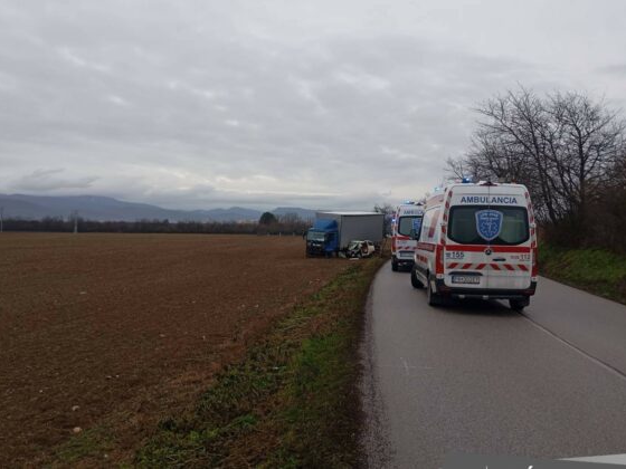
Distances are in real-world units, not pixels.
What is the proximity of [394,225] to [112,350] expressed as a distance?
15.2 meters

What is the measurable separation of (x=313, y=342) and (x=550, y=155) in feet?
80.8

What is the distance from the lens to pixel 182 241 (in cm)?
7733

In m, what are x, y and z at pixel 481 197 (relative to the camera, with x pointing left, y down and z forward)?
(-3.36, -0.75, 11.74)

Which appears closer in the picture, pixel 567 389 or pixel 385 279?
pixel 567 389

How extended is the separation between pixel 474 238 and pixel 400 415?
22.8ft

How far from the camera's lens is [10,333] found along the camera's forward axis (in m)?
12.8

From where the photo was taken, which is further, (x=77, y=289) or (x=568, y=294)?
(x=77, y=289)

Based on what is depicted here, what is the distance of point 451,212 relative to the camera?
11852 mm

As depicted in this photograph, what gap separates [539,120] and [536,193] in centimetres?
385

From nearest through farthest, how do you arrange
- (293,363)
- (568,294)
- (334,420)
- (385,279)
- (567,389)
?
(334,420) < (567,389) < (293,363) < (568,294) < (385,279)

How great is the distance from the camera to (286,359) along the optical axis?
8.04 meters

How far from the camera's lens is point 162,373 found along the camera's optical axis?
30.1 ft

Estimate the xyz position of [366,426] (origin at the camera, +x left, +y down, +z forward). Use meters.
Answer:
(-0.46, 1.66, 5.09)

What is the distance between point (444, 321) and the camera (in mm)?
10949

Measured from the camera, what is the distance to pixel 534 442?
15.4 feet

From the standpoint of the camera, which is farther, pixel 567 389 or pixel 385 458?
pixel 567 389

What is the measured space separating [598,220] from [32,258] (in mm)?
34863

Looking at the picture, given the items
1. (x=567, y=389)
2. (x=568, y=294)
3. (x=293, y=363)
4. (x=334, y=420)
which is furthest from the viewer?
(x=568, y=294)

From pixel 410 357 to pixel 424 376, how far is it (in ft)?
3.19

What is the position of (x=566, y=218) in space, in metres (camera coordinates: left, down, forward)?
(-11.70, -0.75, 27.10)

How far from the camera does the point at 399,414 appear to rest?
541 centimetres

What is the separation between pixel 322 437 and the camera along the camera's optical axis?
15.6 ft
